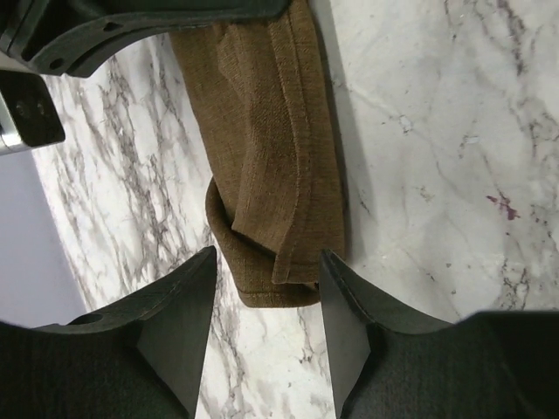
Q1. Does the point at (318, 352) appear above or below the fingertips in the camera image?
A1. In the camera image, the point at (318, 352) is below the fingertips.

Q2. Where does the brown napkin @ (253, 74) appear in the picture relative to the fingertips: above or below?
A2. In the picture, the brown napkin @ (253, 74) is above the fingertips.

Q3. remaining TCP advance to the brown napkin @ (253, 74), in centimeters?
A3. Close to 7.9 centimeters.

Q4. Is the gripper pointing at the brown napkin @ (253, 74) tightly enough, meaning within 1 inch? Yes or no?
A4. No.

